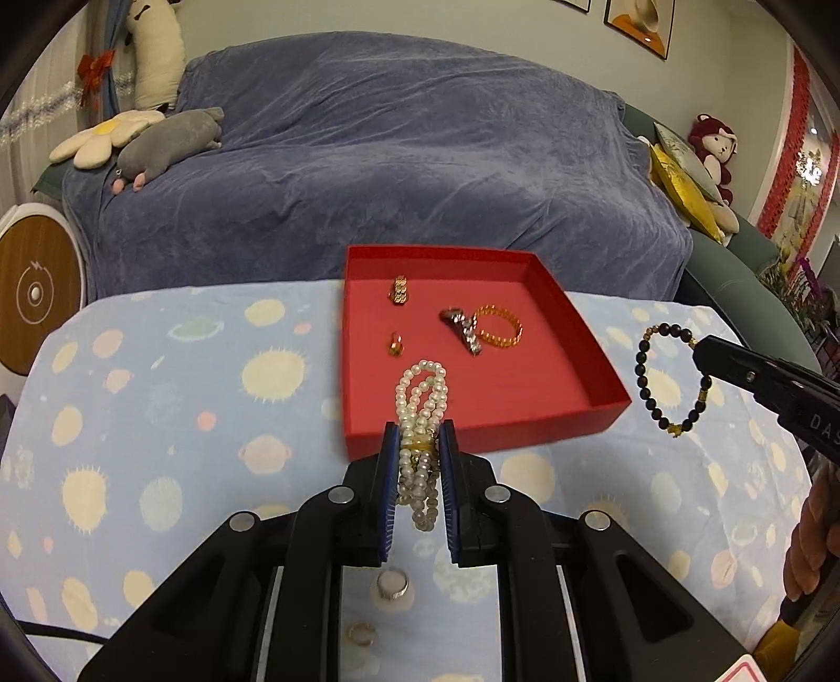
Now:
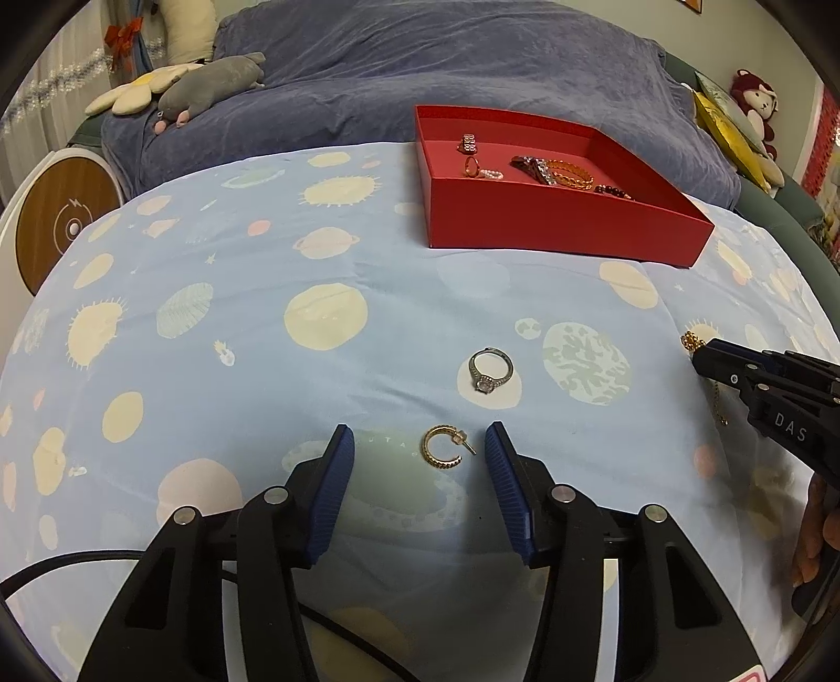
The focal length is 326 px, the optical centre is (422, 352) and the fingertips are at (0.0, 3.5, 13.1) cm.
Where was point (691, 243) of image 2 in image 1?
[604, 420]
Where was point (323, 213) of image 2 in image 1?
[259, 412]
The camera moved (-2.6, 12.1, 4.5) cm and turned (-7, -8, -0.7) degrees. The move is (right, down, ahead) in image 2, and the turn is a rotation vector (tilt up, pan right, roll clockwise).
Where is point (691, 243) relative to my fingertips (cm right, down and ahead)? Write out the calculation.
In image 1: (604, 420)
Lens distortion: too large to triangulate
Depth by eye ≈ 18.6 cm
Right of the camera ≈ 21.9 cm
Down from the camera ≈ -8.9 cm
Offset = (right, down, depth) - fingertips = (21.9, -8.9, 18.6) - (0.0, 3.5, 13.1) = (21.9, -12.4, 5.5) cm
Between the fingers? no
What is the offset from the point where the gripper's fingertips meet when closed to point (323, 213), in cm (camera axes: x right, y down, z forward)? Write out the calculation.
In image 1: (259, 412)
Lens distortion: too large to triangulate
Depth by eye ≈ 22.2 cm
Right of the camera ≈ -7.5 cm
Down from the camera ≈ -10.5 cm
Offset = (right, down, depth) - fingertips = (-7.5, -10.5, 22.2) - (0.0, 3.5, 13.1) = (-7.5, -14.0, 9.1) cm
Between the fingers? no
